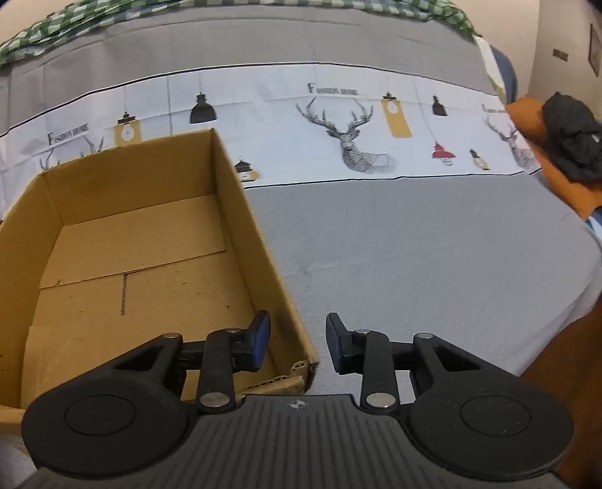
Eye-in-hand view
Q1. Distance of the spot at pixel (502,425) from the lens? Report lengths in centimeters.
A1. 3.9 centimeters

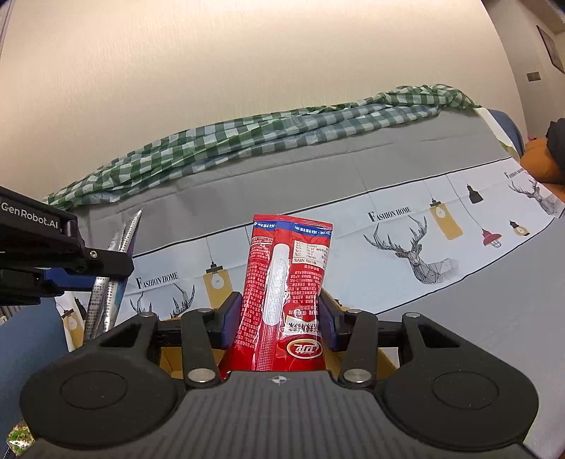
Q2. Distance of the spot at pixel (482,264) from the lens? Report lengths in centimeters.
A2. 50.5 centimeters

